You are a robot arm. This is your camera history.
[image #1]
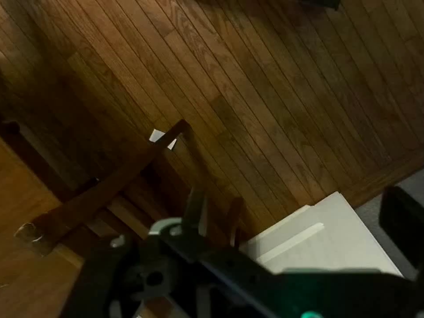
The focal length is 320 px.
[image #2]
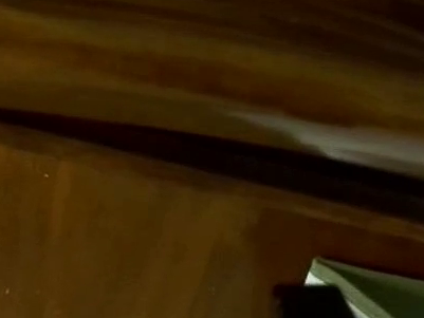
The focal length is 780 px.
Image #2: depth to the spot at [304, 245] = 0.37 m.
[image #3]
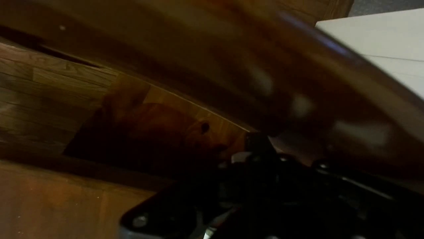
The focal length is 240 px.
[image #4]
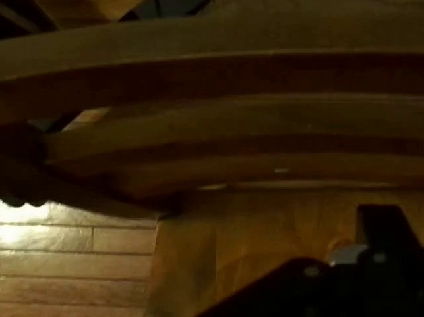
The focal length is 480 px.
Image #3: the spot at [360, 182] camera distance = 0.11 m.
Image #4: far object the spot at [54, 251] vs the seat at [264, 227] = The spot at [54, 251].
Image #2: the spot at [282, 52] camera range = 0.14 m.
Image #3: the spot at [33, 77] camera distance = 0.96 m.
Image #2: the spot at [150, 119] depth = 0.14 m.
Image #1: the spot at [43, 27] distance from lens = 1.22 m.
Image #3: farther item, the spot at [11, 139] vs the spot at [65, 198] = The spot at [11, 139].
